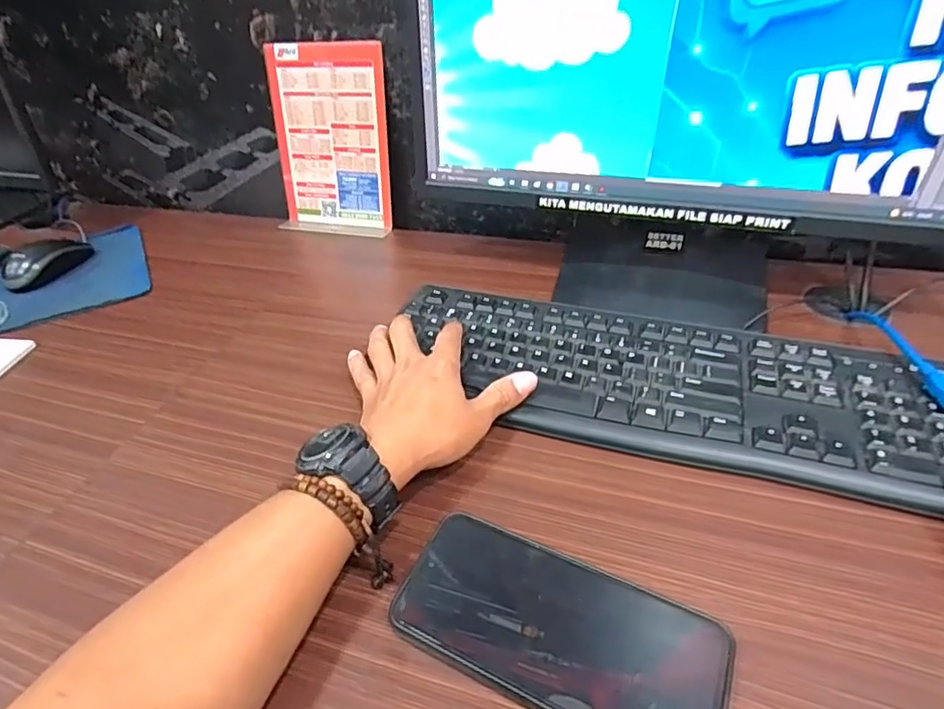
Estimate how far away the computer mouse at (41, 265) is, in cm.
65.5
